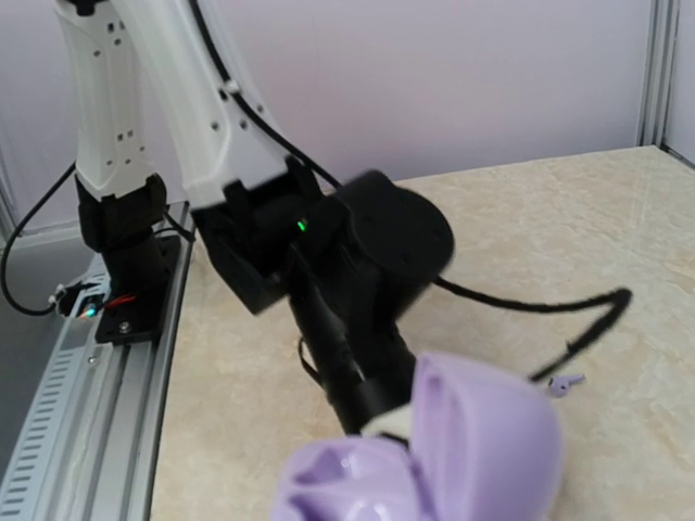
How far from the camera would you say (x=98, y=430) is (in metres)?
0.43

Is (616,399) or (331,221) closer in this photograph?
(331,221)

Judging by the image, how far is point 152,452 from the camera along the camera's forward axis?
1.346 ft

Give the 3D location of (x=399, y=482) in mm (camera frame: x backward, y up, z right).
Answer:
(-83, -35, 9)

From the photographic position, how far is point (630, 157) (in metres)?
0.77

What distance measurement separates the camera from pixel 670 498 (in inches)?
12.59

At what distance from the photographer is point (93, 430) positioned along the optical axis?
431mm

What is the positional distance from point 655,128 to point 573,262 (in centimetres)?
43.5

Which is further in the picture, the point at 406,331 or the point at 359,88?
the point at 359,88

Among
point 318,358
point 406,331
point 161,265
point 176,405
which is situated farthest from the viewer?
point 161,265

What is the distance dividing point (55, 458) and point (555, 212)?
597 millimetres

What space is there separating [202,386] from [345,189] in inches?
10.65

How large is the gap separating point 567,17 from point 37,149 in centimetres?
79.0

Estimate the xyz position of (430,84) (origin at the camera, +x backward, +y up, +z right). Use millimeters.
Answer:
(-763, 251, 126)

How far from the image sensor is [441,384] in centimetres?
8.7

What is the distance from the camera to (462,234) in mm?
633

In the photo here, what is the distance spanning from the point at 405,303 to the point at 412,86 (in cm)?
55.6

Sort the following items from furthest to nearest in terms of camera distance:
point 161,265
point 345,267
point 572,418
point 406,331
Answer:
point 161,265
point 406,331
point 572,418
point 345,267

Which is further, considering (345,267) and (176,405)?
(176,405)

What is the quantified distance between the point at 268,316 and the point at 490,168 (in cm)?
41.7

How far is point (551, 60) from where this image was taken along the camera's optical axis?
76.7 centimetres

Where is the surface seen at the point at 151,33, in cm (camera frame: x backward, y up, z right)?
(-30.9, 13.7, -11.4)

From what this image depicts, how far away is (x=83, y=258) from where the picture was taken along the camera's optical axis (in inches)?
27.14
